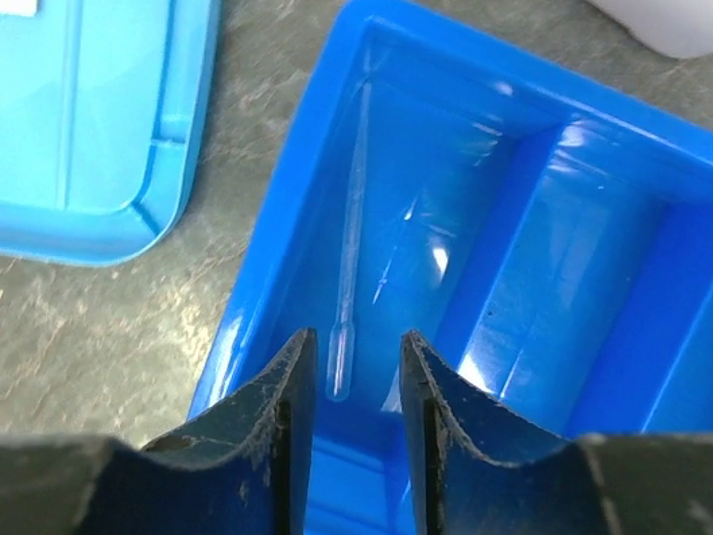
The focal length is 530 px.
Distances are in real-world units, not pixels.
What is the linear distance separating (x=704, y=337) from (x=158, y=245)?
0.286 meters

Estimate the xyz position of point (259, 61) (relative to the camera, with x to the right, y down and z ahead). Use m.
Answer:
(-0.047, -0.100, 0.258)

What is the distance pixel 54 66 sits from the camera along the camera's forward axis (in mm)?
252

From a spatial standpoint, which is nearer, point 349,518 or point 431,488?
point 431,488

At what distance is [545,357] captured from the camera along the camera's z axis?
0.886ft

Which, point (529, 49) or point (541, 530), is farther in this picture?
point (529, 49)

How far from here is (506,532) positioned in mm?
52

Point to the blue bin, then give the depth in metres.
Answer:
(542,224), 0.262 metres

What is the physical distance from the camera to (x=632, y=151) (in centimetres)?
19.9

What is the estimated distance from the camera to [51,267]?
27.1cm

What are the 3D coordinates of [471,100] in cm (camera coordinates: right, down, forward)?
(4.8, -6.9, 21.9)

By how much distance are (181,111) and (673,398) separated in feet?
0.947

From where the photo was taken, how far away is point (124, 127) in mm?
255

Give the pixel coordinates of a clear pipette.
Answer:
(351, 224)

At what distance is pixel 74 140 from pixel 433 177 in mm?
175

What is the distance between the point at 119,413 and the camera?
0.918 ft

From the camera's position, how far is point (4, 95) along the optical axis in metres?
0.254

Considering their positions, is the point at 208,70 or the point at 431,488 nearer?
the point at 431,488

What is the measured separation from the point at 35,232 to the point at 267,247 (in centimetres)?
14.6
